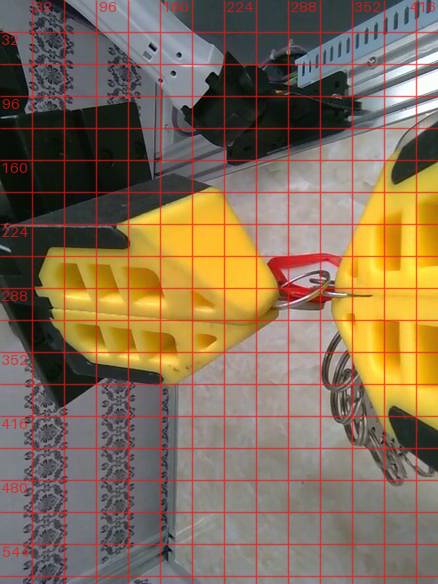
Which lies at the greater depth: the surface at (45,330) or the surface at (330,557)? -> The surface at (330,557).
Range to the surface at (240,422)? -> 55.9 centimeters.
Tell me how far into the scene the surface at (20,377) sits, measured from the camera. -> 57.1 centimeters.
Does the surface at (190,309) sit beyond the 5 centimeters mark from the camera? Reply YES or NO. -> YES.
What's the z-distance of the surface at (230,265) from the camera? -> 8.9 centimeters.
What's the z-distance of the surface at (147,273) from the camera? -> 9.4 centimeters.
